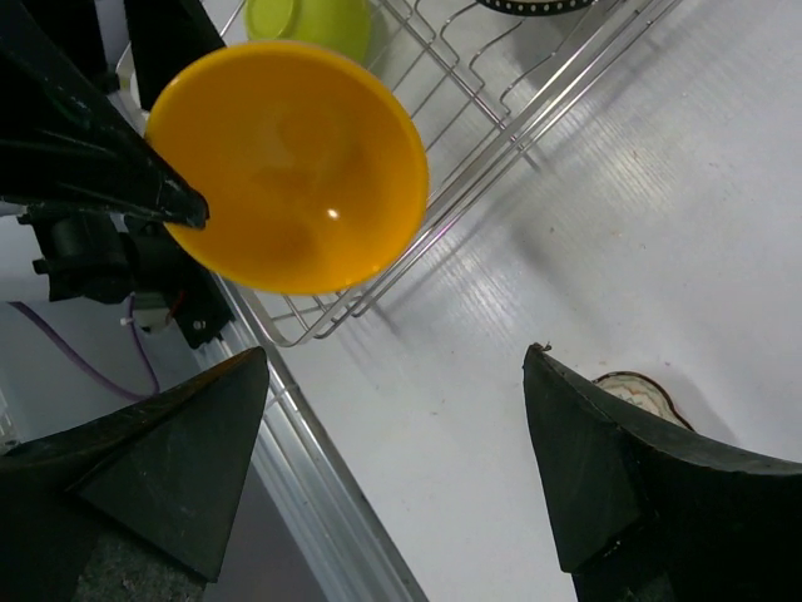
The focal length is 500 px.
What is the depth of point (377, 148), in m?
0.192
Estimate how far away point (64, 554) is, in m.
0.066
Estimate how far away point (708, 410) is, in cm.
32.3
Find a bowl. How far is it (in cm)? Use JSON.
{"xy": [302, 151], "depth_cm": 20.3}
